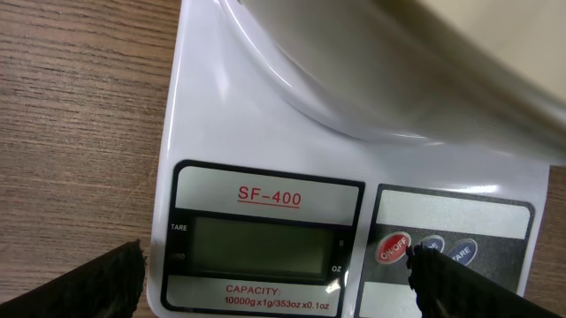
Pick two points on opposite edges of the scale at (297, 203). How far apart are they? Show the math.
Actual size ~ 15.0 cm
Opposite edges: (160, 154), (545, 195)
Size in the image = sqrt((545 - 160)**2 + (195 - 154)**2) = 387 px
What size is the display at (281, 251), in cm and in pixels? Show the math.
Actual size ~ 5.0 cm
Opposite edges: (192, 243), (329, 256)
Size in the image = sqrt((329 - 192)**2 + (256 - 243)**2) = 138 px
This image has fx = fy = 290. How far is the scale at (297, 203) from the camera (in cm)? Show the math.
Depth = focal length * actual size / size in the image = 290 * 15.0 / 387 = 11.2 cm
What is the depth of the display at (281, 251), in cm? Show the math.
Depth = focal length * actual size / size in the image = 290 * 5.0 / 138 = 10.5 cm
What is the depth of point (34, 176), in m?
0.112
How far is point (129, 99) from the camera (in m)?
0.117
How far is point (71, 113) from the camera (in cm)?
11.4
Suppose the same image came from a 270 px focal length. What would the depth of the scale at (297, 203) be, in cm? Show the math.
Depth = focal length * actual size / size in the image = 270 * 15.0 / 387 = 10.5 cm
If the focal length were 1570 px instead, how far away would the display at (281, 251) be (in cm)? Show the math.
Depth = focal length * actual size / size in the image = 1570 * 5.0 / 138 = 56.9 cm
